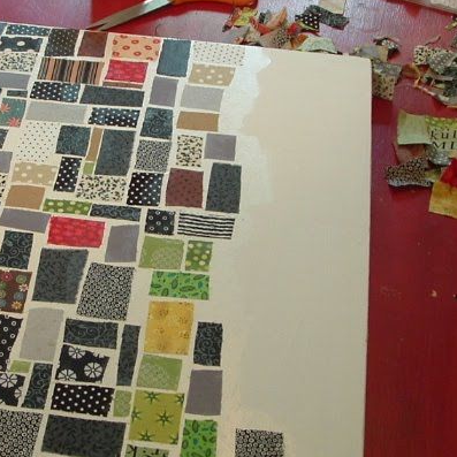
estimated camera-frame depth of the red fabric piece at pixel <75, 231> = 110.5 centimeters.
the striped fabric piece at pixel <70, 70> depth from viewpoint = 122.6 centimeters.
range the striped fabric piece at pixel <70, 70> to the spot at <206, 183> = 17.6 centimeters.
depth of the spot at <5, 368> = 102.2 centimeters.
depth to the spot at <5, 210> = 111.5 centimeters.
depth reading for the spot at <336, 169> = 115.4 centimeters.
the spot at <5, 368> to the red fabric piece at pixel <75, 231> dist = 13.5 centimeters.
